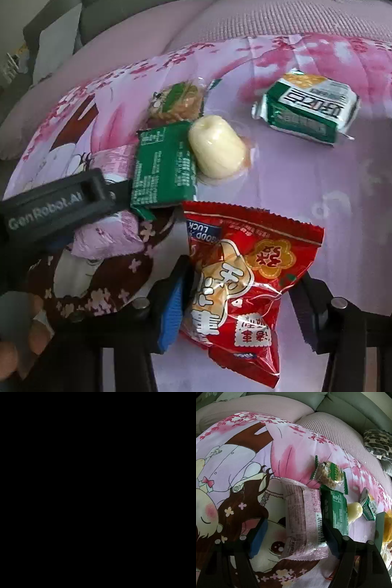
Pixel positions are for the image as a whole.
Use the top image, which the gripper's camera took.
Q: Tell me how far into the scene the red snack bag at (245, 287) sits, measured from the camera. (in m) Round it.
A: 0.09
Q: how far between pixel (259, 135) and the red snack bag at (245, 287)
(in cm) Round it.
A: 12
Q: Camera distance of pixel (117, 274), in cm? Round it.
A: 16
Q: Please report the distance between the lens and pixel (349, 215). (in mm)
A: 109
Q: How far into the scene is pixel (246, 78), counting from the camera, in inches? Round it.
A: 8
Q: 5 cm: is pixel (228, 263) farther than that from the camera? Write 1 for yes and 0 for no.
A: 1
